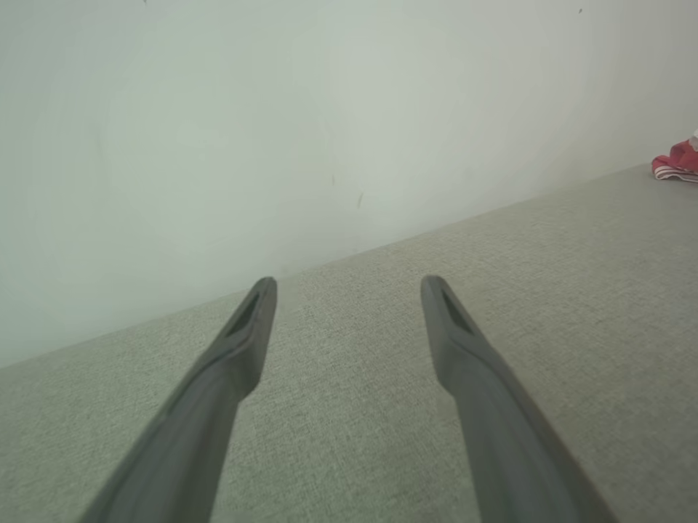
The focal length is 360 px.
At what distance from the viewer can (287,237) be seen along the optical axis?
1.573 feet

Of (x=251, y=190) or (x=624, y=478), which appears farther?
(x=251, y=190)

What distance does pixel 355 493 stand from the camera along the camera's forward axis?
5.31 inches

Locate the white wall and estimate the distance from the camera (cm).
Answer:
(170, 144), 38.4 cm

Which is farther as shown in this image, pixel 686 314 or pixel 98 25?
pixel 98 25

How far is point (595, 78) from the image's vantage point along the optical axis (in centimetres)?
58.1

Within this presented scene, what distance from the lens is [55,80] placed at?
0.33m

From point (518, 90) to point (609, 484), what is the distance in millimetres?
568

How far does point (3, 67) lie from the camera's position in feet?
1.00

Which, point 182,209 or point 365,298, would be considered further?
point 182,209

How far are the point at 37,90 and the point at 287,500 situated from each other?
412mm

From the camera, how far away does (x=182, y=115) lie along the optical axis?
379 mm

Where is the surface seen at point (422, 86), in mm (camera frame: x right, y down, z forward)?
(98, -234, 486)

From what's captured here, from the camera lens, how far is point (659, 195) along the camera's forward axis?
348 millimetres

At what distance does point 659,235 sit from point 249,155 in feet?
1.32

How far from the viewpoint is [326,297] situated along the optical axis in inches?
10.70

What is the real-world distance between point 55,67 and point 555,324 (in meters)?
0.46

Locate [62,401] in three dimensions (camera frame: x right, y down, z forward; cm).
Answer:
(-18.1, 8.8, 21.3)
